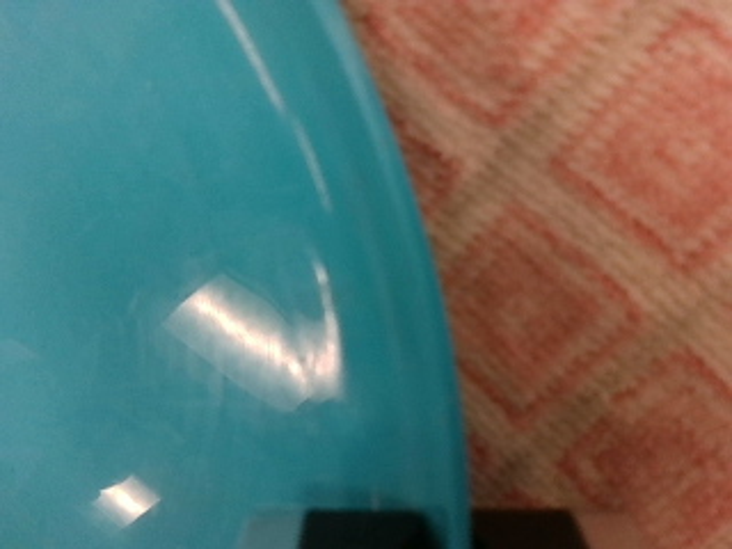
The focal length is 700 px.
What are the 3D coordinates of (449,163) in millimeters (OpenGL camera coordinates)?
(7, 11, -67)

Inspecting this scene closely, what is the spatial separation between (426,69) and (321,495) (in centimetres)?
4.5

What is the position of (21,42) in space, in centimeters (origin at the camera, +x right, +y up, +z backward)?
(-3.7, 2.4, -7.2)

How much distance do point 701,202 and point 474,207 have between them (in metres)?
0.020

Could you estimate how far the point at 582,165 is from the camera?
6.4 cm

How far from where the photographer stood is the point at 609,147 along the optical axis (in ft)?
0.206

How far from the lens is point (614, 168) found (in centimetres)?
6.3

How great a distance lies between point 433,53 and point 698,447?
0.044m

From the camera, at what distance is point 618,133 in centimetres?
6.2

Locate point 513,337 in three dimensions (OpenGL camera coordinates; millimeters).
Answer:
(13, -6, -69)

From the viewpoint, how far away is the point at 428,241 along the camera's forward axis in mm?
70

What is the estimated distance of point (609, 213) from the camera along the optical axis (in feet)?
0.210

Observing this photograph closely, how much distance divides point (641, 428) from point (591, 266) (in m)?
0.016

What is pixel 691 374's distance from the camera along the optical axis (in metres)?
0.064

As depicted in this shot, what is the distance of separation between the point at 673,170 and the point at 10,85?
0.066 metres

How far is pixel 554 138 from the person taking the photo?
64mm

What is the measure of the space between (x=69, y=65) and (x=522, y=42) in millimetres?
45

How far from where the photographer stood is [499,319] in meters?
0.069
